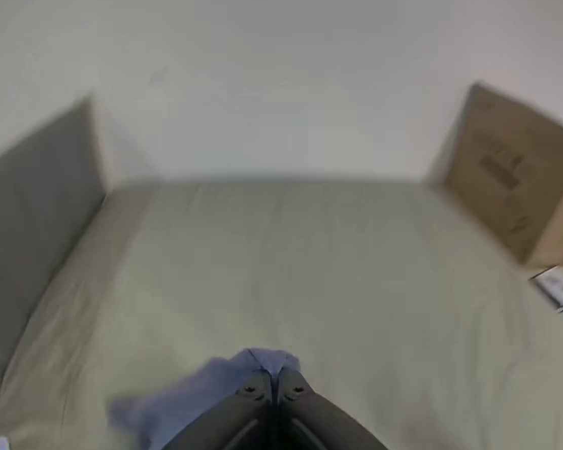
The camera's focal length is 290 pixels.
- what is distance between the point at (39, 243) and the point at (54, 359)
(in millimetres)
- roughly 322 mm
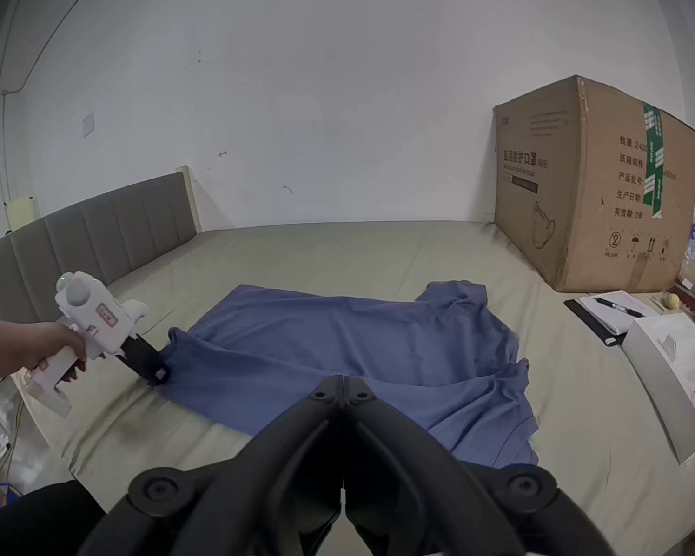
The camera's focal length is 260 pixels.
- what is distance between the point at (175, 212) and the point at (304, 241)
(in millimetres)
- roughly 760 mm
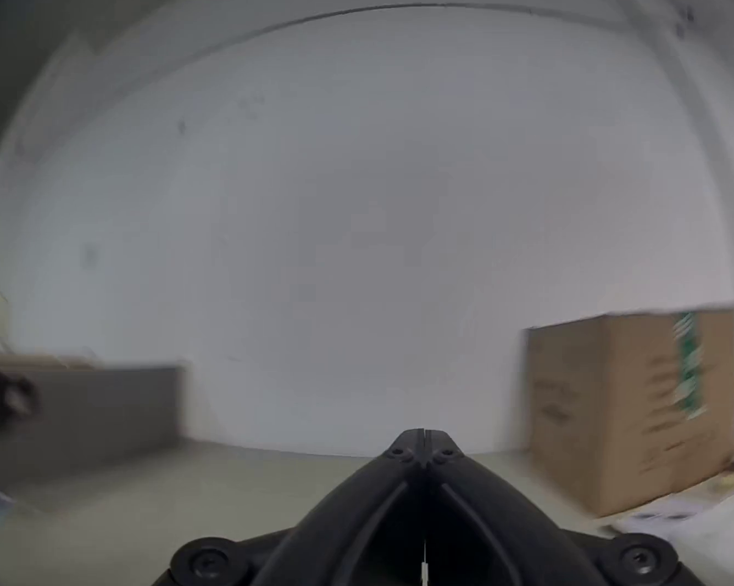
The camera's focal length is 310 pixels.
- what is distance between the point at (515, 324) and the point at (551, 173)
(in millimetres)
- roughly 741 mm
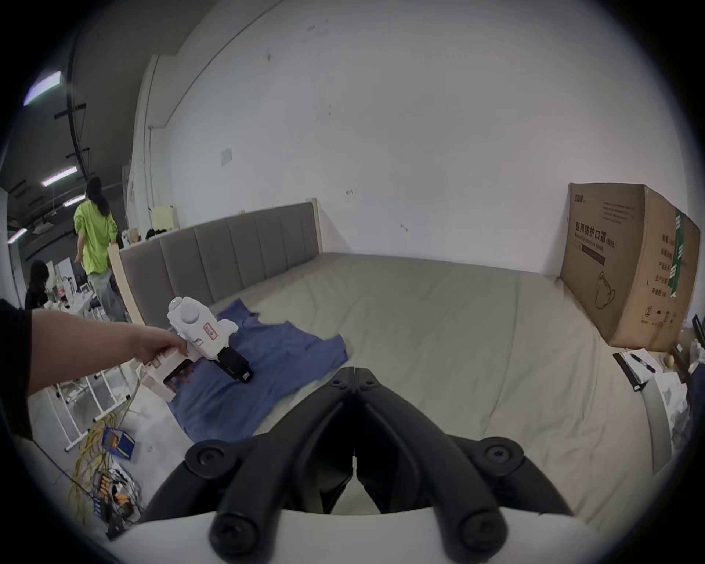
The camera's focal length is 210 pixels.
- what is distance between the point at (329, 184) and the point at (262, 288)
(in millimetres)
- roughly 787 mm
